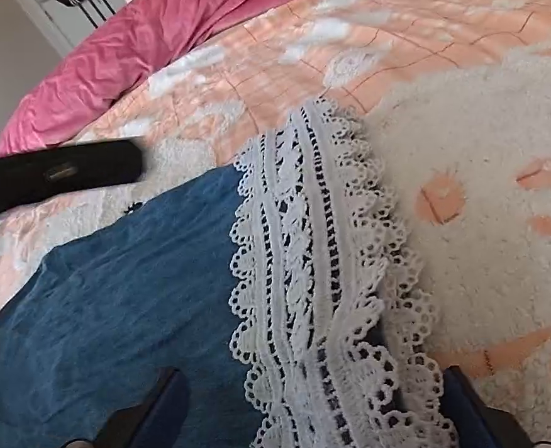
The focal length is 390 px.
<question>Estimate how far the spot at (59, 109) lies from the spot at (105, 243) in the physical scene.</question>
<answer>roughly 78.3 centimetres</answer>
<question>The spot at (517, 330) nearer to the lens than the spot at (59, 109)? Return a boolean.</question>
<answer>true</answer>
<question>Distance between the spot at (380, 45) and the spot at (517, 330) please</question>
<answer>roughly 27.6 centimetres</answer>
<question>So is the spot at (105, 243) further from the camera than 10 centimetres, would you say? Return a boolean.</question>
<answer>true</answer>
